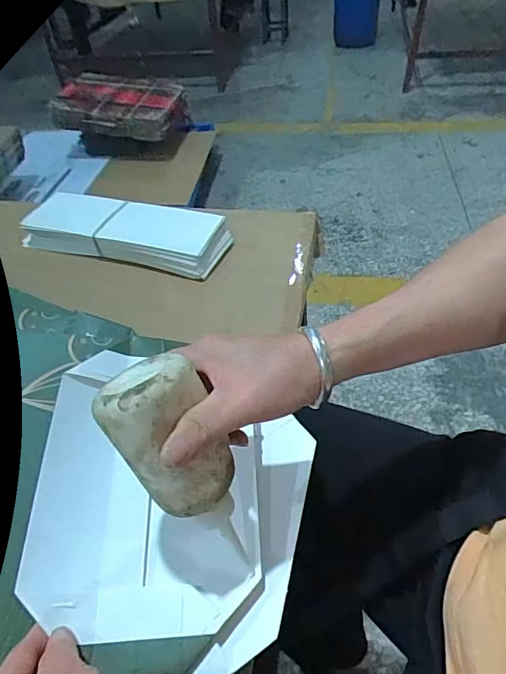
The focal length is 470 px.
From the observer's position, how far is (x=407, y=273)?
1.748 meters

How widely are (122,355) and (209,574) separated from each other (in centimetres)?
19.3

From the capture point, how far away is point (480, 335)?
0.325m

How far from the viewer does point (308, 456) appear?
16.29 inches

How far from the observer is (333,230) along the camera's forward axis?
1937 mm

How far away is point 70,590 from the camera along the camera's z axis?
0.328 meters

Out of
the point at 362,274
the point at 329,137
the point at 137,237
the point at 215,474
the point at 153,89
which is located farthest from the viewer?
the point at 329,137

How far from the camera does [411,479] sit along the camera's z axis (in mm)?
413

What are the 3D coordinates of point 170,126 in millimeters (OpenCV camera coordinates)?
(-327, -832, 1864)

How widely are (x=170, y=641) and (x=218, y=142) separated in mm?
2165

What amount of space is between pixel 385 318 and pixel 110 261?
0.444 m

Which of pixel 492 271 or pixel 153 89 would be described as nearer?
pixel 492 271

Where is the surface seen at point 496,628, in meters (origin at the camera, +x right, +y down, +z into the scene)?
(0.137, 0.164, 0.266)

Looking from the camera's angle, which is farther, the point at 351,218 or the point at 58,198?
the point at 351,218

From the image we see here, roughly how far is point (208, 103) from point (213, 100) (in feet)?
0.309

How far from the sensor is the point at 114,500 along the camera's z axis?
0.367 m

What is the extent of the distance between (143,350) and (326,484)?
0.207 metres

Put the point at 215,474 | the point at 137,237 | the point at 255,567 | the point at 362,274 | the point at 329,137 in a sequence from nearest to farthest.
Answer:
the point at 215,474 → the point at 255,567 → the point at 137,237 → the point at 362,274 → the point at 329,137

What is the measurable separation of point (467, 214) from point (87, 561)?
6.995 feet

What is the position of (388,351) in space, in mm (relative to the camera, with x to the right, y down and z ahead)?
(90, 10, 315)

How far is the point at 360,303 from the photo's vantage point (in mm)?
1674

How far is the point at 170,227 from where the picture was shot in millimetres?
625

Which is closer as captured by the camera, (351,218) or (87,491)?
(87,491)
